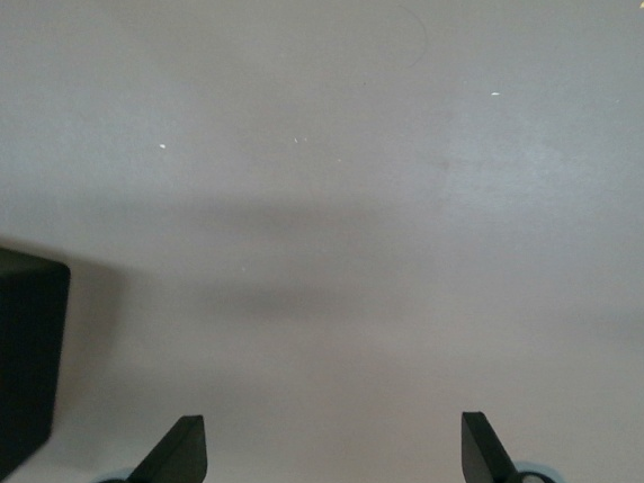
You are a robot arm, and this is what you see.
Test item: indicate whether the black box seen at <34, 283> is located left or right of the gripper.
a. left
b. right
a.
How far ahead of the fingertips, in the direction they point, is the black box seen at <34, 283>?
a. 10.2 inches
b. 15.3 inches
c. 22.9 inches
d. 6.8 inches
a.
